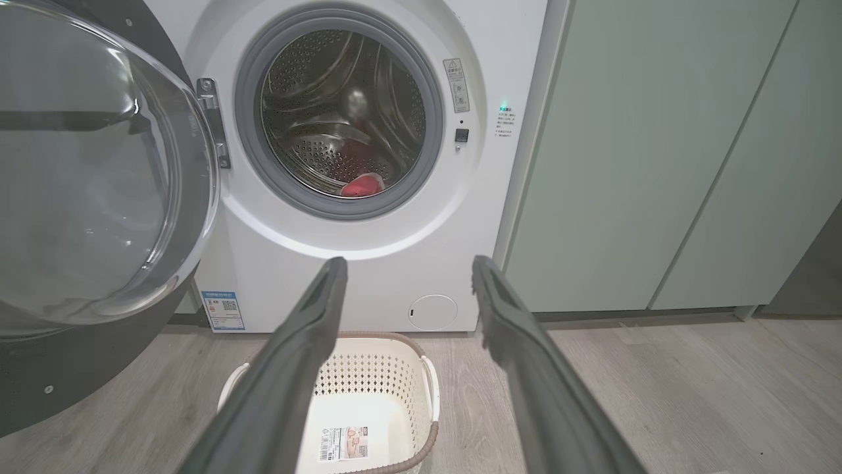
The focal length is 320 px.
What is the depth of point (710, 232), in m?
0.734
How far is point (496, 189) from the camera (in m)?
0.607
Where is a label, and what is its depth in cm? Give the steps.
Location: (454, 71)
Edges: (451, 59), (464, 111)
Apparent span = sqrt((464 - 451)^2 + (111 - 59)^2) = 54 px
Physical span: about 8.3 cm
Depth = focal length * physical span / apparent span = 320 * 8.3 / 54 = 49.2 cm
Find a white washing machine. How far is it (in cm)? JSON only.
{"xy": [413, 110], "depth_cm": 55.9}
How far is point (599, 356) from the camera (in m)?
0.793
